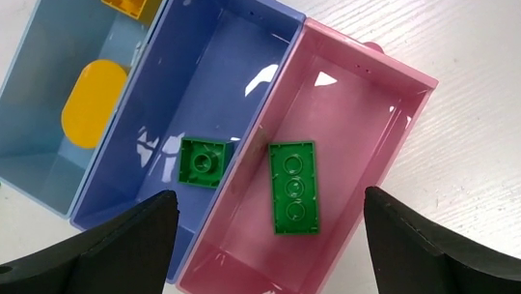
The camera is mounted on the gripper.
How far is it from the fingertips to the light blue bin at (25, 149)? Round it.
Roughly 21cm.
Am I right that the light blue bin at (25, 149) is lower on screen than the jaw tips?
No.
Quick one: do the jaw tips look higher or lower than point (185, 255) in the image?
Higher.
